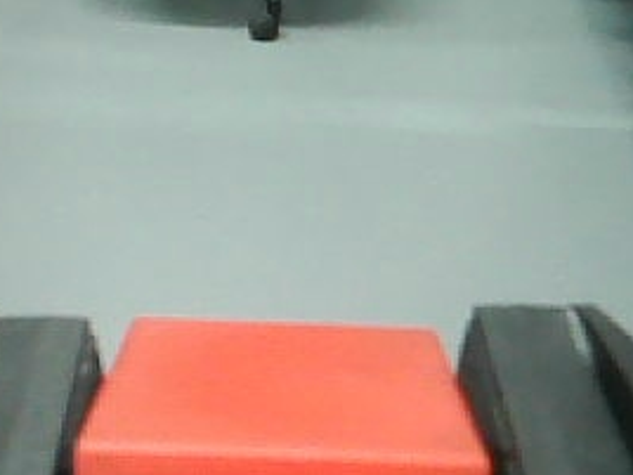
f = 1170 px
**What is the distance between the camera and pixel 520,216, in feet?**
5.9

**I'm trying to figure out how much farther back pixel 81,15 is than pixel 537,230. Any idea, in feet?**
1.3

**I'd like the distance from the camera to pixel 565,107. [feet]**
6.7

**From where the camera stands, is pixel 135,154 or pixel 445,360 closer?**
pixel 445,360

